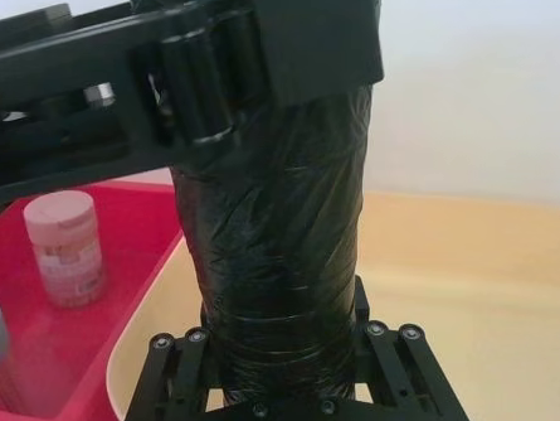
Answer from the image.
<question>Give me the range from the camera to the pink-lidded jar at x=66, y=247.
(1) 73.4 cm
(2) 35.6 cm</question>
<answer>2</answer>
<question>Give me the range from the camera to the surface at x=125, y=68.
(1) 4.3 cm
(2) 14.0 cm
(3) 9.4 cm
(4) 6.3 cm</question>
<answer>4</answer>
<question>Give me the range from the camera to the surface at x=420, y=43.
(1) 39.6 cm
(2) 106.6 cm
(3) 65.0 cm</question>
<answer>1</answer>
